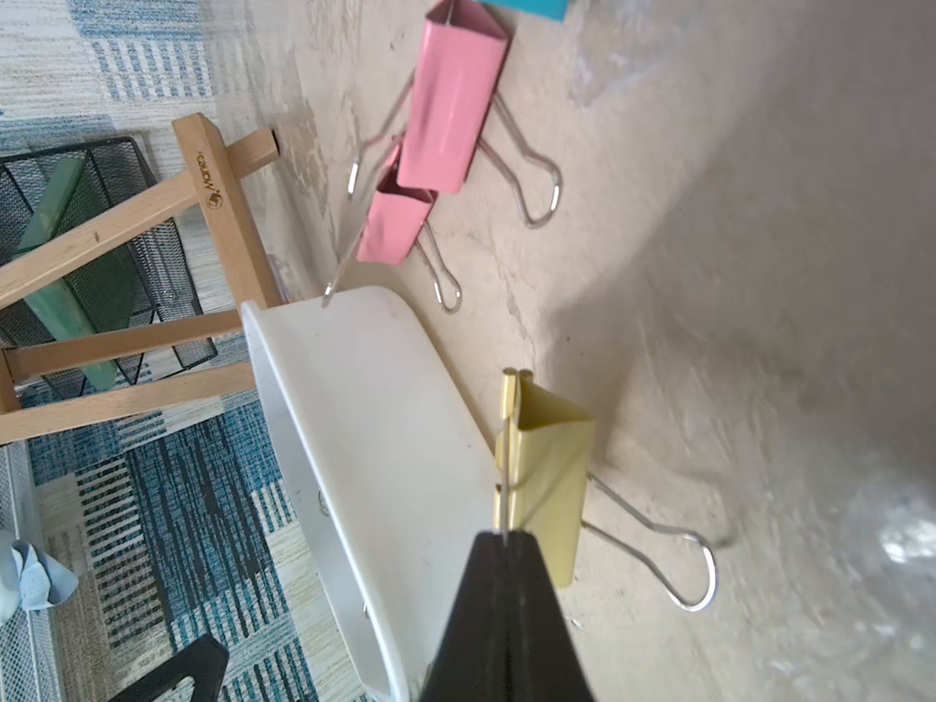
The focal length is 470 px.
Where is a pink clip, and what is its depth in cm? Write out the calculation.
Location: (464, 43)
Endpoints: (414, 77), (493, 92)
Apparent size = √((493 − 414)² + (92 − 77)²) = 80 px
Real size ≈ 2.1 cm
Depth = focal length × real size / apparent size = 470 × 2.1 / 80 = 12.3 cm
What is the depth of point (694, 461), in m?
0.109
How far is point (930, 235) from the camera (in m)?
0.064
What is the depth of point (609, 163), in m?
0.105
